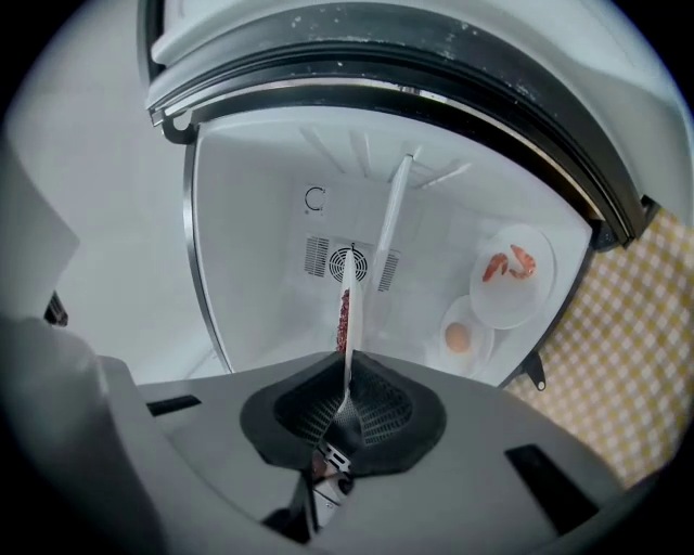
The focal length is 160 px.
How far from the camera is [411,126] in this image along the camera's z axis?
81 mm

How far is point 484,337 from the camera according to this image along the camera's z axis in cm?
20.5

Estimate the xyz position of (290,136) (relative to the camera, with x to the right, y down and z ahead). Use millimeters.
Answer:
(-52, -121, 115)

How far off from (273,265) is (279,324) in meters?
0.15

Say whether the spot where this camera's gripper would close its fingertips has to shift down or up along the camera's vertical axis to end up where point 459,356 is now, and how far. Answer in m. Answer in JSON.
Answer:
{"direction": "down", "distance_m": 0.097}

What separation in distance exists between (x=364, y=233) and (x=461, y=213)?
0.19m

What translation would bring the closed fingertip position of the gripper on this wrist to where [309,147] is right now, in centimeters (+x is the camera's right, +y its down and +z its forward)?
(-3.3, -18.1, 3.5)

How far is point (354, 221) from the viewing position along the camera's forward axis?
0.31m

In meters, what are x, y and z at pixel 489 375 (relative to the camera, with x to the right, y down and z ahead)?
(0.211, 0.154, 0.178)

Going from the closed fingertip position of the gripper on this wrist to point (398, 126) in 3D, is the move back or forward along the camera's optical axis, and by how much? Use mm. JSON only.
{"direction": "back", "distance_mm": 23}

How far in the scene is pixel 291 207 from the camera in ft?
1.01

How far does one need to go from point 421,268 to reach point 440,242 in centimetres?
6.5

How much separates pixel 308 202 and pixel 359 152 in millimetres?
196

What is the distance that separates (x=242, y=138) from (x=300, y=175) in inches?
6.74

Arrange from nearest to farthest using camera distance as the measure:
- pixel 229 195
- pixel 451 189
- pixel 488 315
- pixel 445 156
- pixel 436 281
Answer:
pixel 445 156
pixel 229 195
pixel 451 189
pixel 488 315
pixel 436 281

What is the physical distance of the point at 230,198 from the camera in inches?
6.28

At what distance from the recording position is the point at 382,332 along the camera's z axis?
1.315 feet

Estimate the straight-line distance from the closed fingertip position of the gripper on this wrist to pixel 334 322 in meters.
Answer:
0.31

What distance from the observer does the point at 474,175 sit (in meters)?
0.11

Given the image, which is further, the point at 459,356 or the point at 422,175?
the point at 459,356

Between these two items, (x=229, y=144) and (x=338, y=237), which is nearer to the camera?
(x=229, y=144)

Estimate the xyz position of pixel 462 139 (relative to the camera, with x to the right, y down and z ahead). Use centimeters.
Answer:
(7.4, -8.8, 7.7)

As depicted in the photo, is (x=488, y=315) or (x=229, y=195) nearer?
(x=229, y=195)

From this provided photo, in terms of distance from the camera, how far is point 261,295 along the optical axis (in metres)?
0.28

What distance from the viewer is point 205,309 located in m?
0.18

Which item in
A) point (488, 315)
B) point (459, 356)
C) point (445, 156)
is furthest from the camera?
point (459, 356)

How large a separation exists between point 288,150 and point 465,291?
15.36 inches
